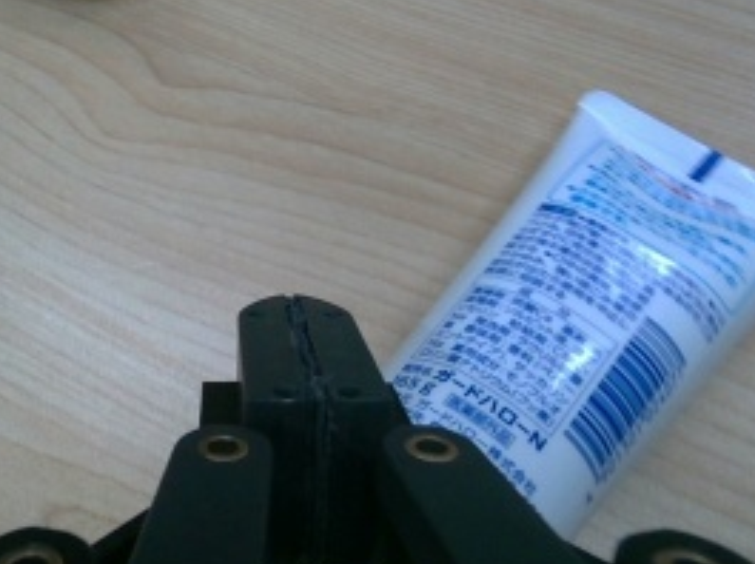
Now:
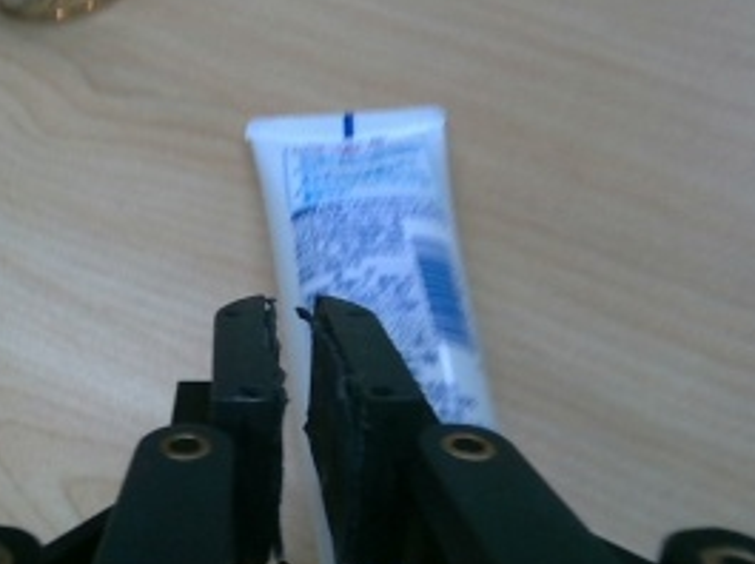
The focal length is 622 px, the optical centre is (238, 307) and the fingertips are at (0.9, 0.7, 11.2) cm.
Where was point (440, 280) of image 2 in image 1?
[641, 379]
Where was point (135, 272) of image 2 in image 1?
[221, 315]
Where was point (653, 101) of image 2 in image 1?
out of view
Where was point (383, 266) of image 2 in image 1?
[582, 318]
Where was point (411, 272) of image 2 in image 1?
[612, 348]
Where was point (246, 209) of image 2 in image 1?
[357, 237]
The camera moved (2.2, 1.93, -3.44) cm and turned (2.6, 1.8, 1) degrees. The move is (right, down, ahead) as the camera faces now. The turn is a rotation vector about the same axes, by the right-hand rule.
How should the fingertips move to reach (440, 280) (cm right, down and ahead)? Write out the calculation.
In image 1: (641, 379)
Lens distortion: small
Without the rotation = (641, 379) rotated by (-2.6, -1.8, -1) degrees = (618, 399)
Parallax in x = 618 − 440 = 178 px
Pixels from centre = 618 − 238 = 380 px
Depth = (focal length × move right − pixels from centre × move ahead) ÷ parallax = (622 × 2.2 − 380 × (-3.44)) ÷ 178 = (1368.4 − (-1307.2)) ÷ 178 = 2675.6 ÷ 178 = 15.0 cm
Right of the camera = (x − centre x) × depth ÷ focal length = (440 − 238) × 15.0 ÷ 622 = 4.9 cm
Down from the camera = (y − centre y) × depth ÷ focal length = (280 − 307) × 15.0 ÷ 622 = -0.7 cm
From the fingertips = (right, down, depth) − fingertips = (4.9, -0.7, 15.0) − (0.9, 0.7, 11.2) = (4.0, -1.4, 3.8) cm
Between the fingers? no
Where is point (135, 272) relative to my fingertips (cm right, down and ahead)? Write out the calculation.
In image 1: (221, 315)
Lens distortion: small
Without the rotation = (221, 315) rotated by (-2.6, -1.8, -1) degrees = (202, 344)
Parallax in y = 344 − 272 = 72 px
Pixels from centre = 344 − 307 = 37 px
Depth = (focal length × move down − pixels from centre × move ahead) ÷ parallax = (622 × 1.93 − 37 × (-3.44)) ÷ 72 = (1200.46 − (-127.28)) ÷ 72 = 1327.74 ÷ 72 = 18.4 cm
Right of the camera = (x − centre x) × depth ÷ focal length = (135 − 238) × 18.4 ÷ 622 = -3.0 cm
Down from the camera = (y − centre y) × depth ÷ focal length = (272 − 307) × 18.4 ÷ 622 = -1.0 cm
From the fingertips = (right, down, depth) − fingertips = (-3.0, -1.0, 18.4) − (0.9, 0.7, 11.2) = (-3.9, -1.7, 7.2) cm
Between the fingers? no
